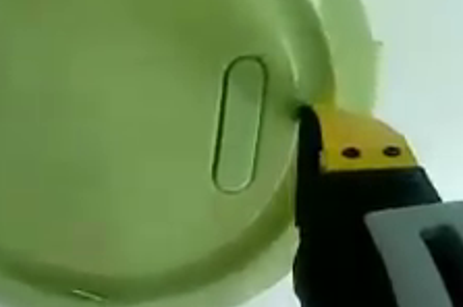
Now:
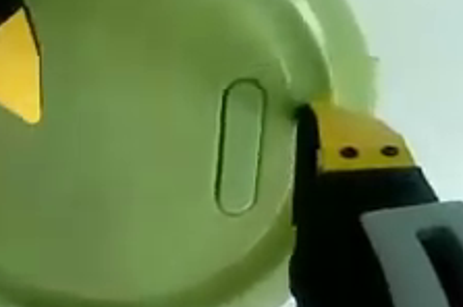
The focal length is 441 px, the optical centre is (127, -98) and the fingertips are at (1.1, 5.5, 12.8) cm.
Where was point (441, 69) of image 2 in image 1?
[442, 54]
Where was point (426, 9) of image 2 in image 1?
out of view
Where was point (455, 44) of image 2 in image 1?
[457, 31]
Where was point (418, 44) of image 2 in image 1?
[419, 28]
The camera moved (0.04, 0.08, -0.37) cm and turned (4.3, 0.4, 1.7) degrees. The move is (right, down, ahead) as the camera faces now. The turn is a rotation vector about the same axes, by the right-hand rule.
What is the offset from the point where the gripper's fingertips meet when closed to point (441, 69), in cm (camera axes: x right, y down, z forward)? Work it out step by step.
Match in image 1: (442, 54)
Lens distortion: too large to triangulate
Estimated depth ≈ 18.3 cm
Right of the camera ≈ 17.1 cm
Down from the camera ≈ 9.2 cm
Offset = (right, down, depth) − fingertips = (17.1, 9.2, 18.3) − (1.1, 5.5, 12.8) = (16.0, 3.7, 5.5) cm
If I closed now, would that point be between the fingertips? no
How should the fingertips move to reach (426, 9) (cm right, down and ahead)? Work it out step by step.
Match in image 1: out of view, so can't triangulate
Estimated depth ≈ 19.4 cm
Right of the camera ≈ 16.2 cm
Down from the camera ≈ 5.8 cm
Offset = (right, down, depth) − fingertips = (16.2, 5.8, 19.4) − (1.1, 5.5, 12.8) = (15.1, 0.3, 6.6) cm
If I closed now, would that point be between the fingertips? no
